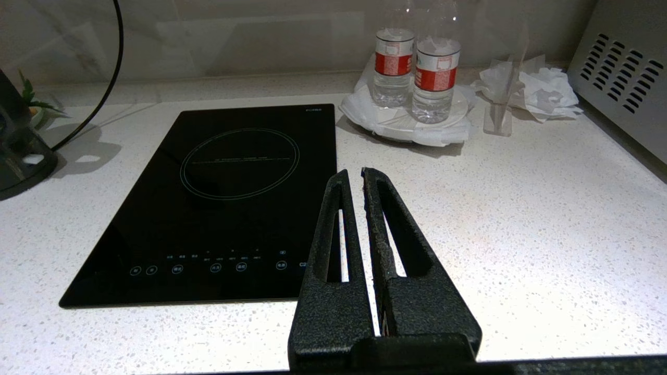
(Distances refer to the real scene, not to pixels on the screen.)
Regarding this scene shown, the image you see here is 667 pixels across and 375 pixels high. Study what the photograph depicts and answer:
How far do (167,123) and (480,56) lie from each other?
2.090 feet

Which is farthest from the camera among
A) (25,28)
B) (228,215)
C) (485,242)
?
(25,28)

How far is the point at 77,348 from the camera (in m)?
0.327

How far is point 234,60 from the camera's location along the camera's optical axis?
0.675 metres

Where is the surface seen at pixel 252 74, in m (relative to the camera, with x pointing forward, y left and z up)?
(0.694, 0.167, 0.235)

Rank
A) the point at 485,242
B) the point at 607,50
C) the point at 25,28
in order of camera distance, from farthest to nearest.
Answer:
the point at 25,28
the point at 607,50
the point at 485,242

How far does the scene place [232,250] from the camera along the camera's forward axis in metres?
0.403

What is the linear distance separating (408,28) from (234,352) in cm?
50.4

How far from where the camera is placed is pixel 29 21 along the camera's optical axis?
2.035ft

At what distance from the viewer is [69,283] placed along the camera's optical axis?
0.384 metres

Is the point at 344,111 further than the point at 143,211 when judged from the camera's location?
Yes

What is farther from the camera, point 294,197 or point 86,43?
point 86,43

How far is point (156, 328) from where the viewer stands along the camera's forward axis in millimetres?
340

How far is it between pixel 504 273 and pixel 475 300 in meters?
0.053

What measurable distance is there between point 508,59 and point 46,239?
83.8 cm

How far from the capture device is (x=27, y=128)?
0.493m

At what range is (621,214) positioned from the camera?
1.405 feet

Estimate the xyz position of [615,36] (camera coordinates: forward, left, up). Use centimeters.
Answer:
(53.7, -45.5, 24.4)

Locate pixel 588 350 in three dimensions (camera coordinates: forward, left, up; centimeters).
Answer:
(30.6, -23.6, -15.1)

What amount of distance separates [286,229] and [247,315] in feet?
0.376

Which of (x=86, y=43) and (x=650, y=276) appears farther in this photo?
(x=86, y=43)

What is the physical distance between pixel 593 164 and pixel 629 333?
279 mm

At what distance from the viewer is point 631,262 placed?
1.232 ft
